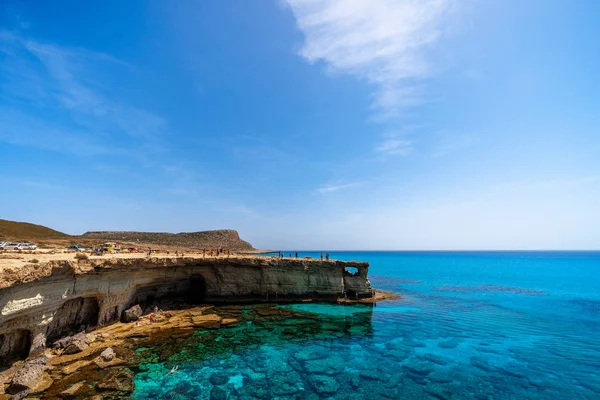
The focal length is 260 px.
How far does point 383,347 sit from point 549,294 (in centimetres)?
4081

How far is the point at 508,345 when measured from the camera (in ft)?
66.4

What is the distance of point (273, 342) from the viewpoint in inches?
779

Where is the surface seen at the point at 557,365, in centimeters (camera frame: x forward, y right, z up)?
(1694, 1703, -1095)

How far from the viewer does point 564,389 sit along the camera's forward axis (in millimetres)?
14016

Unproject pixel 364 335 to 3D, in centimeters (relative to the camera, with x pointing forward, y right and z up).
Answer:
(2183, 550, -1155)

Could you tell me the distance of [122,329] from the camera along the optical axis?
20.7 metres

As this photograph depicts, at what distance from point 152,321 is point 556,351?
3272cm

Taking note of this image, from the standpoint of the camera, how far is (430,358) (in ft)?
57.9

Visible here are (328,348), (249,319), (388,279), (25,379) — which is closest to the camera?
(25,379)

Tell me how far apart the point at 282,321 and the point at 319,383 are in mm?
10976

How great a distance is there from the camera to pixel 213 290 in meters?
31.2

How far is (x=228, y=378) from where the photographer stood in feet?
47.9

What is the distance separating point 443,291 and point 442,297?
19.9 feet

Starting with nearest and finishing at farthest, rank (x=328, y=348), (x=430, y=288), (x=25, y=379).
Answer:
1. (x=25, y=379)
2. (x=328, y=348)
3. (x=430, y=288)

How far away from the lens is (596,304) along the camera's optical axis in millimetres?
34594

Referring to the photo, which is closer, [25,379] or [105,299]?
[25,379]

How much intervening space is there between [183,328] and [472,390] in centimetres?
2085

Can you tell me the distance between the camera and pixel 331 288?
33.7 meters

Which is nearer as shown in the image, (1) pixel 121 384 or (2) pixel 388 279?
(1) pixel 121 384

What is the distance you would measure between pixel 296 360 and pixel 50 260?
17300 millimetres

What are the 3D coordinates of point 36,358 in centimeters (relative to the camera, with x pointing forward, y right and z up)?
(1465, -1507, -907)

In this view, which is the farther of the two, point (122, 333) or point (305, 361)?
point (122, 333)
